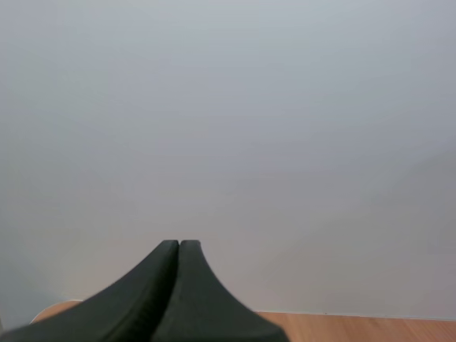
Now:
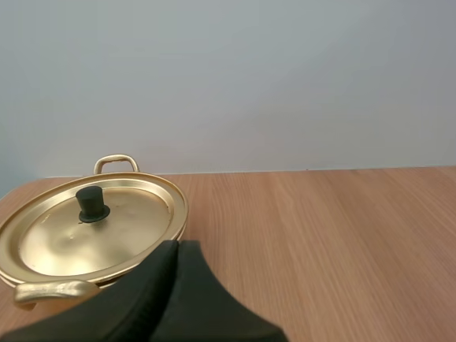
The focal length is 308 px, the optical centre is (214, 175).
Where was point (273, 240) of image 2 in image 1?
out of view
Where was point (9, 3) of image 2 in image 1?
[81, 151]
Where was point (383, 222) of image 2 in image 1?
out of view
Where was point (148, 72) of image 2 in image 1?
[197, 212]
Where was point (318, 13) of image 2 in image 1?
[365, 181]
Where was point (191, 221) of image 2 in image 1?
out of view
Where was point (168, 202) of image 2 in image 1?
out of view
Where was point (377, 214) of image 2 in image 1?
out of view
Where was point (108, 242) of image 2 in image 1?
out of view
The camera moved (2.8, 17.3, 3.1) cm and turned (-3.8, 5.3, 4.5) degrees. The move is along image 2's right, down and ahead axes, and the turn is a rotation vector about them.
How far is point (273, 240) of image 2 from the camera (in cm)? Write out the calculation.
Match in image 1: out of view, so can't triangulate
Depth by eye ≈ 34.9 cm
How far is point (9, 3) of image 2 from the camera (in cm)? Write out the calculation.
Match in image 1: (81, 151)
Lens distortion: small
Without the rotation = (81, 151) rotated by (3.8, -5.3, -4.5) degrees = (42, 141)
Disparity in y = 141 - 3 = 138 px
Pixels from centre = 141 - 175 = -34 px
Depth = (focal length × move down - pixels from centre × move ahead) / disparity = (308 × 17.3 - (-34) × 3.1) / 138 = (5328.4 - (-105.4)) / 138 = 5433.8 / 138 = 39.4 cm
